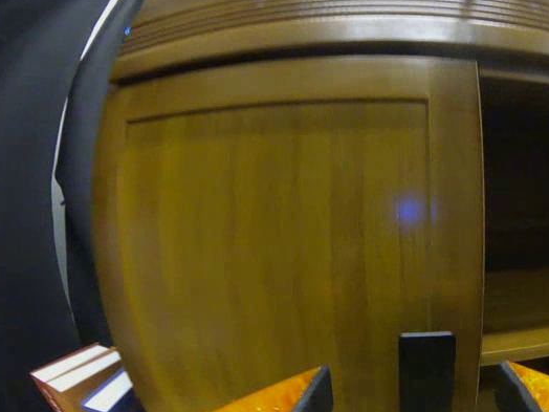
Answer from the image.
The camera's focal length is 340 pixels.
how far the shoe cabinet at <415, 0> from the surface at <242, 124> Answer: 0.137 meters
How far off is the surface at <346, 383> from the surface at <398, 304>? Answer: 0.070 meters
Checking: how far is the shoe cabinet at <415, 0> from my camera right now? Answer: 0.163 meters
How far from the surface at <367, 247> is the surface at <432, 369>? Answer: 0.084 meters
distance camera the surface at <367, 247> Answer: 0.175 meters
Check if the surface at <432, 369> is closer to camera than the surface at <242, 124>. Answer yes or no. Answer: yes
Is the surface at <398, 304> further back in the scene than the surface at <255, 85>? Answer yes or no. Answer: no
